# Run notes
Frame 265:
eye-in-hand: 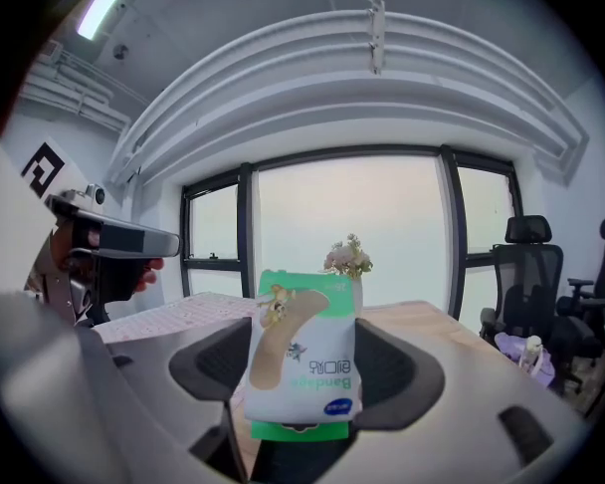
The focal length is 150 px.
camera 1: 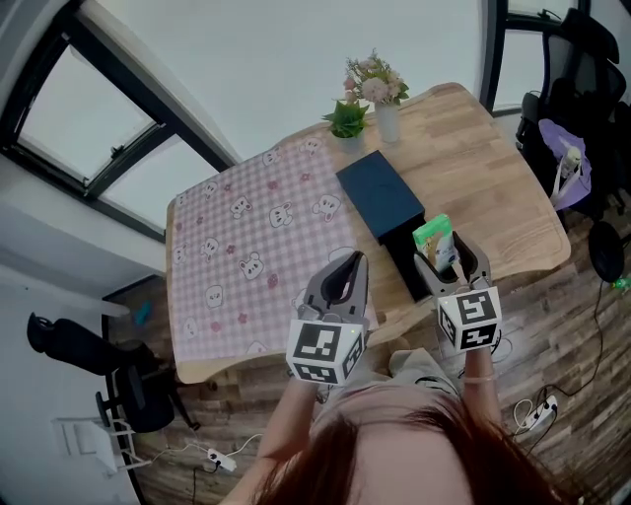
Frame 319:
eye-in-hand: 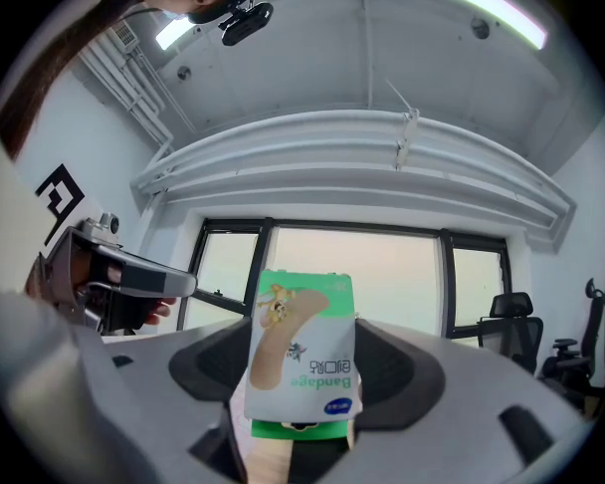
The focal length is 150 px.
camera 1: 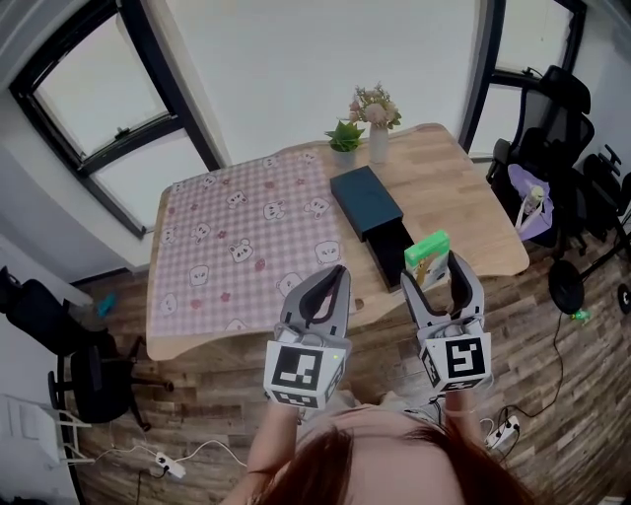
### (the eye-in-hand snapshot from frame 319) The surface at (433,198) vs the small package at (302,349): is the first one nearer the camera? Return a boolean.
False

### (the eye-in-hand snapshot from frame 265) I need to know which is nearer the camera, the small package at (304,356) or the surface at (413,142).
The small package at (304,356)

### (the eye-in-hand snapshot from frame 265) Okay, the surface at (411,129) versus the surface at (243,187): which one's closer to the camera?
The surface at (411,129)

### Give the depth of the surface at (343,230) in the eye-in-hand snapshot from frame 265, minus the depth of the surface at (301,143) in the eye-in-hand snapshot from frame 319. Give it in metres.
0.192 m

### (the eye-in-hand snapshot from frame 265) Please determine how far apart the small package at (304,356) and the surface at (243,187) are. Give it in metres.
1.386 m

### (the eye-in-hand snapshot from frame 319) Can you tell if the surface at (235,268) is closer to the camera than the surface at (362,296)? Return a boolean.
False

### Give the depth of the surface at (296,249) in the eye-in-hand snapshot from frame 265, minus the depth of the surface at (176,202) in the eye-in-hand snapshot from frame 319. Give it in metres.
-0.468 m

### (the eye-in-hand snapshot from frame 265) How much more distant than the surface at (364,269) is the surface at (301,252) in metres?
0.730 m

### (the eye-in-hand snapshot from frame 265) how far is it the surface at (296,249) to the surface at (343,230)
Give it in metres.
0.407 m

